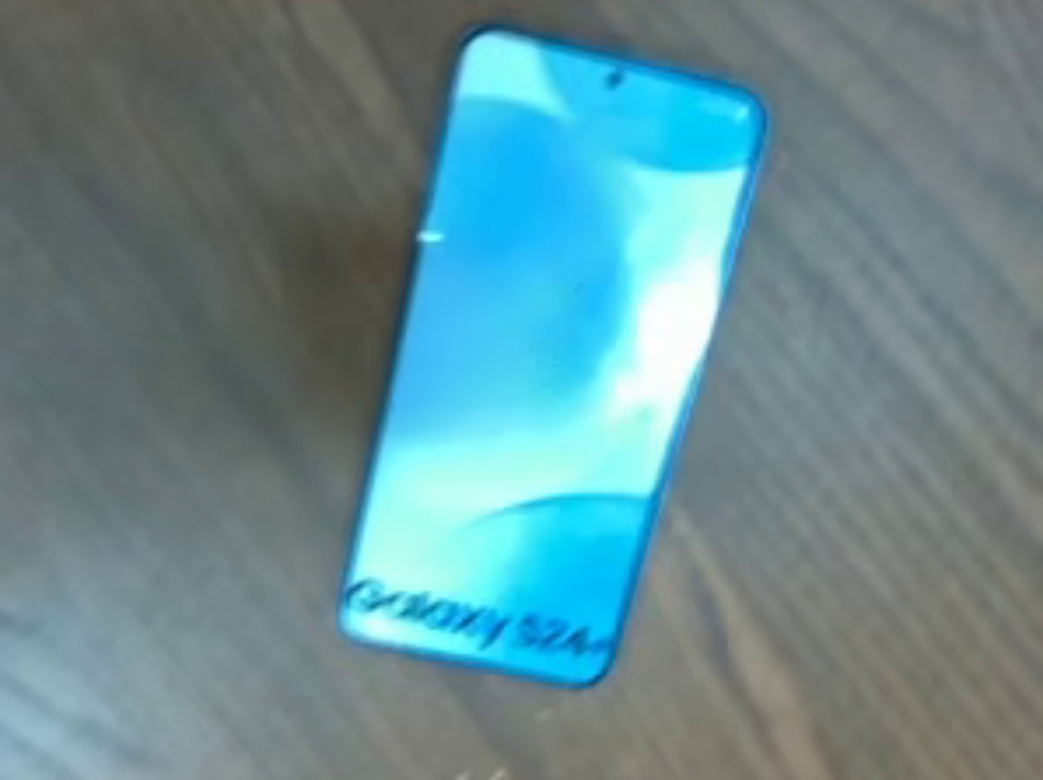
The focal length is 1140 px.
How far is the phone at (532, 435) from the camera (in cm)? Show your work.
Physical size ~ 15.6 cm
Edge pixels: (480, 665), (620, 58)
Apparent size = sqrt((620 - 480)**2 + (665 - 58)**2) = 623 px
Distance = focal length * physical size / apparent size = 1140 * 15.6 / 623 = 28.5 cm
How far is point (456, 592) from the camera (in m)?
0.302
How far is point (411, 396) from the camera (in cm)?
28.6
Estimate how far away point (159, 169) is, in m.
0.277
